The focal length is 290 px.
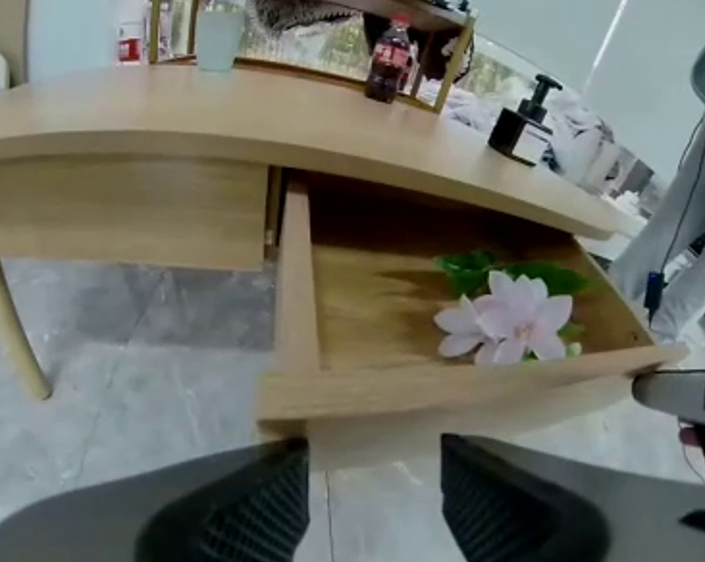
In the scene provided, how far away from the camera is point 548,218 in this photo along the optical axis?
23.7 cm

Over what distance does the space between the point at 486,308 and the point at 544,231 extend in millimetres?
283

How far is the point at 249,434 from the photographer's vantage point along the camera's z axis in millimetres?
445

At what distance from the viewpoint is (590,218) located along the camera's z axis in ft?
0.92

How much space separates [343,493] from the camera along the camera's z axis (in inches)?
15.76

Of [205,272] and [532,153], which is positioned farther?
[205,272]

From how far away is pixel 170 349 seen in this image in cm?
52.3

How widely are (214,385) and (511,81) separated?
5.164 feet

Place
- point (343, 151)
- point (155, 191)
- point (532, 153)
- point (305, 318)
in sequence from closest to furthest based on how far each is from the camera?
point (305, 318)
point (343, 151)
point (155, 191)
point (532, 153)

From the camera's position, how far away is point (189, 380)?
0.49m

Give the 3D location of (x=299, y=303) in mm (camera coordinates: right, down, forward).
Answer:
(-22, 9, 121)

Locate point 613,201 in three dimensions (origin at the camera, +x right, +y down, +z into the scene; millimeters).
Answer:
(1400, -460, 1217)

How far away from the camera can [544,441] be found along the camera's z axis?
1.759 feet

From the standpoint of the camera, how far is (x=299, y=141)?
0.18m

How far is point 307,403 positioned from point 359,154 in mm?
159

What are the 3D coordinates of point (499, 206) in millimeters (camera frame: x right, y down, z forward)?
(122, -64, 223)

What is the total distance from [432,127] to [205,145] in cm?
33.6

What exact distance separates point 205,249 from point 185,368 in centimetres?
36.4

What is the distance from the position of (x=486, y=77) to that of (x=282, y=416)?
153.2 cm

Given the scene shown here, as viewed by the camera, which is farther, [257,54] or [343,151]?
[257,54]

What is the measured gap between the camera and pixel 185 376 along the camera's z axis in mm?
492

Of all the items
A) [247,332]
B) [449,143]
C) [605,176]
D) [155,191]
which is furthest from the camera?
[605,176]

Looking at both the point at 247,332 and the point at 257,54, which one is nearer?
the point at 247,332
